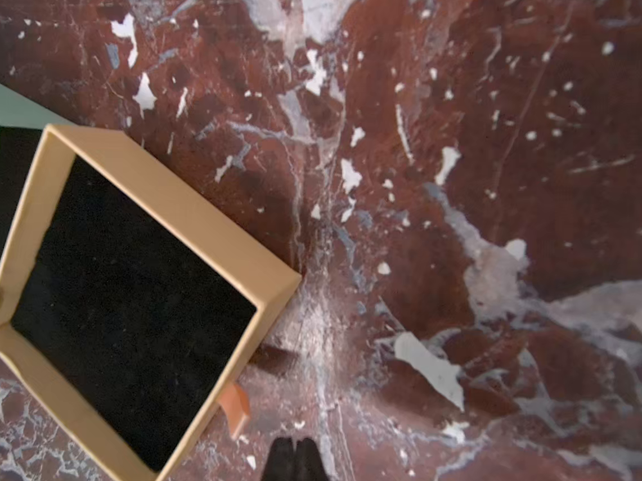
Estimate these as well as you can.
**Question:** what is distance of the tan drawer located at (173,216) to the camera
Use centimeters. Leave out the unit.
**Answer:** 11.0

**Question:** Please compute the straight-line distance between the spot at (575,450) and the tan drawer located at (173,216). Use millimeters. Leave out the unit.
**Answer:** 133

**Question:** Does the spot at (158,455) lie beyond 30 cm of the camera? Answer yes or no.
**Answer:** no

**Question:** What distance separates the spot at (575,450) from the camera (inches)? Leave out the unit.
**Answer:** 4.6

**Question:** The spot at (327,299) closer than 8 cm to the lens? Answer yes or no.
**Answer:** no

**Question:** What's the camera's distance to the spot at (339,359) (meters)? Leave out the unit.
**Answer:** 0.131

